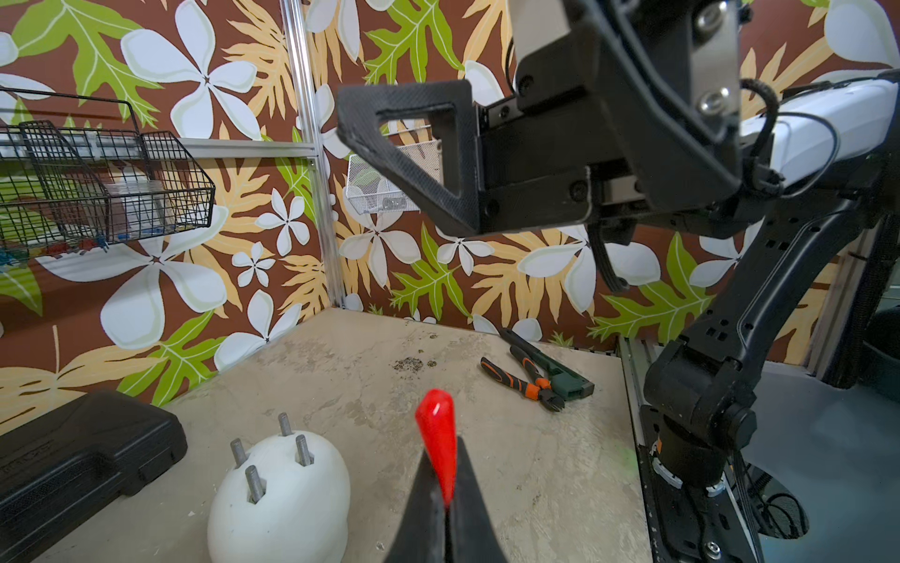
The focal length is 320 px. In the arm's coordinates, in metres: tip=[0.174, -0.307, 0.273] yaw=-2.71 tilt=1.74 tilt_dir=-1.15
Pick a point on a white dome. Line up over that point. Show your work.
White dome: pixel (283, 501)
Going straight down, the gripper lands: below the image
Gap right in the image ≈ -0.138 m
Gap up in the image ≈ 0.117 m
Image right, in the arm's axes = (cos(yaw), sin(yaw)) = (cos(-2.71), sin(-2.71)) = (-0.908, -0.418)
Image up, in the arm's axes = (-sin(yaw), cos(yaw)) = (0.418, -0.908)
Move = gap right × image right + gap up × image up = -0.138 × (-0.908, -0.418) + 0.117 × (0.418, -0.908) = (0.174, -0.049) m
Goal = tip + move = (0.174, -0.307) + (0.174, -0.049) = (0.348, -0.356) m
Length of the move = √(0.174² + (-0.049)²) = 0.181 m
Already lined up (within 0.02 m)? 0.181 ≥ 0.02, so no
